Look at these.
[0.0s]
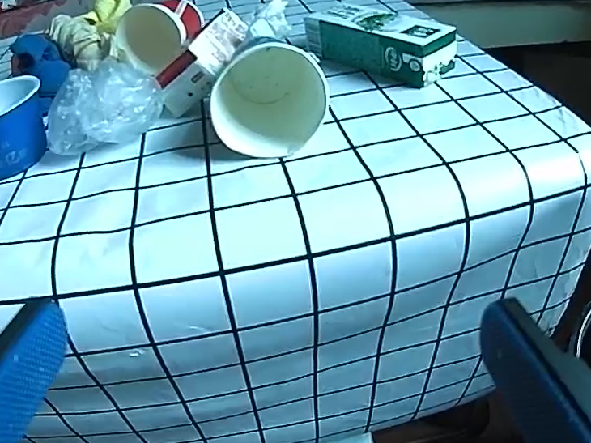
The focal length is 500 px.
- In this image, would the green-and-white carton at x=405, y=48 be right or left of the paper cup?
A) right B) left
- A
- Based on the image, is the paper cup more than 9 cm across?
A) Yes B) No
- B
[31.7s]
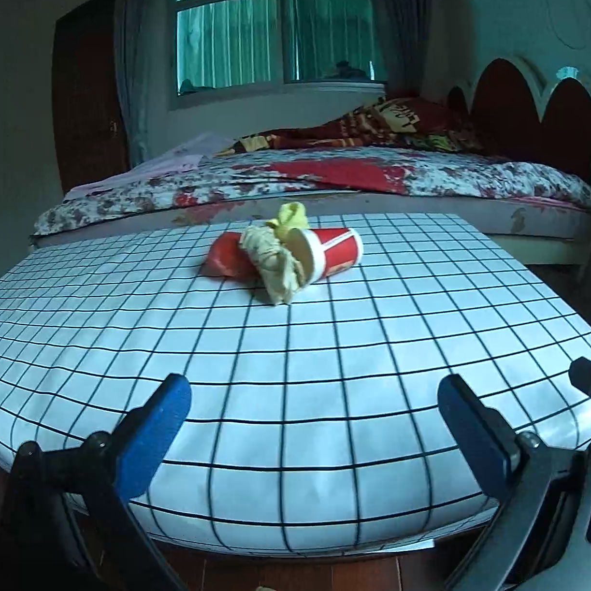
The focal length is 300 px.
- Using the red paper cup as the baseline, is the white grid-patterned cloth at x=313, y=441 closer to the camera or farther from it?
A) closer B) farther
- A
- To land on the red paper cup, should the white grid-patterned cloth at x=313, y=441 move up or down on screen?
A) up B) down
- A
